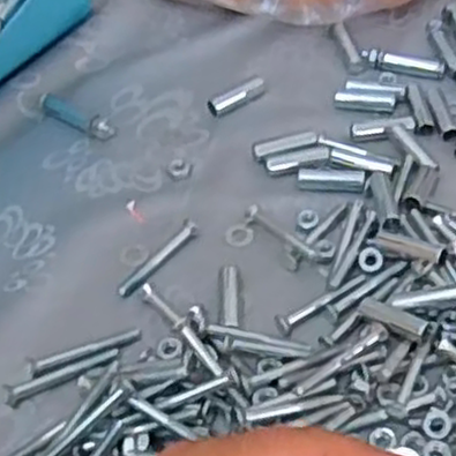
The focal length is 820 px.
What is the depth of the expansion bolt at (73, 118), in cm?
51.6
